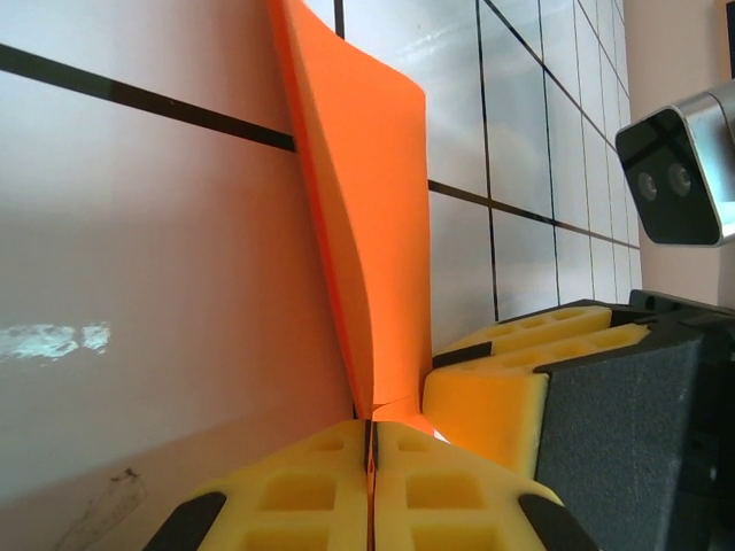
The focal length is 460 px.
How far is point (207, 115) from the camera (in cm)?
9.2
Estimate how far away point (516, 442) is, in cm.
11.2
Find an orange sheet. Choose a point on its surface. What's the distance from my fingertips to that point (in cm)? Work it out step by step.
Where the fingertips would meet: at (372, 443), depth ≈ 9.4 cm
Orange sheet: at (358, 114), depth ≈ 12.5 cm
Forward = object depth − fingertip depth = 12.5 − 9.4 = 3.1 cm
Right of the fingertips ≈ -0.3 cm
Down from the fingertips ≈ -7.9 cm
Total distance = √(forward² + right² + down²) = √(3.1² + (-0.3)² + (-7.9)²) = 8.5 cm
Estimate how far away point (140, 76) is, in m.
0.082
